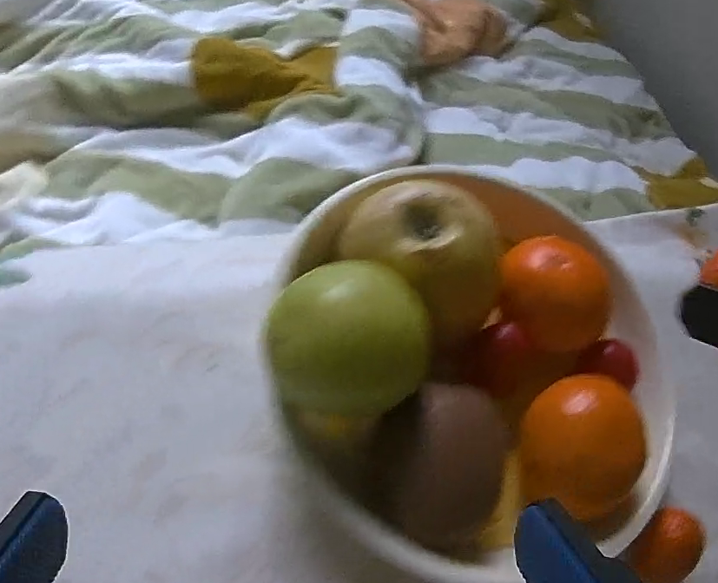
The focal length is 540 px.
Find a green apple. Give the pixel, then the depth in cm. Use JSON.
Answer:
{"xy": [347, 336], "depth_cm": 16.3}

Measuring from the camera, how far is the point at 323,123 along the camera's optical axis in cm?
51.6

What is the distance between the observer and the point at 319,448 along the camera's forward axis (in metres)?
0.184

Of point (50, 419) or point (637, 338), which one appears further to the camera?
point (637, 338)

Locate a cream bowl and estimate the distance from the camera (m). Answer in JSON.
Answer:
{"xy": [657, 371], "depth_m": 0.240}

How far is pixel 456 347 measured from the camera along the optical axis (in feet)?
0.733

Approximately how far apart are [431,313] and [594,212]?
0.426 m

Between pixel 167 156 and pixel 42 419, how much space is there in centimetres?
39.6

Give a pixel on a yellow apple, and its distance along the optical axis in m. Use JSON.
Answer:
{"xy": [422, 244], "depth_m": 0.201}

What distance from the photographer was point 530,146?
0.655 metres

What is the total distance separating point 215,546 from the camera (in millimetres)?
184

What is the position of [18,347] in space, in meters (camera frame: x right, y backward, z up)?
(-0.153, -0.207, -0.022)

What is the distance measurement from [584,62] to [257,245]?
2.610 feet

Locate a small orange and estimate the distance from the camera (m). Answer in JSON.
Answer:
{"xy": [665, 545], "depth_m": 0.194}

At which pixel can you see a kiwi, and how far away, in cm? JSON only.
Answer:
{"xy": [448, 470], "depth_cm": 17.4}

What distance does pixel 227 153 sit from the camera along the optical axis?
1.780 feet

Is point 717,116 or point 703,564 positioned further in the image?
point 717,116

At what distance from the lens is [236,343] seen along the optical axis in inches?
9.14

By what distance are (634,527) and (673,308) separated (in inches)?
6.86

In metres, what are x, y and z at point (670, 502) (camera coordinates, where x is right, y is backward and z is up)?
(0.171, -0.236, -0.106)

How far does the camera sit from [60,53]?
0.569 m

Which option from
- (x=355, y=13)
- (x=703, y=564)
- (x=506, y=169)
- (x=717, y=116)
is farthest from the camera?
(x=717, y=116)

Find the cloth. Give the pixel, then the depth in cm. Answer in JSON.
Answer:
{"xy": [123, 422], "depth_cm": 20.1}
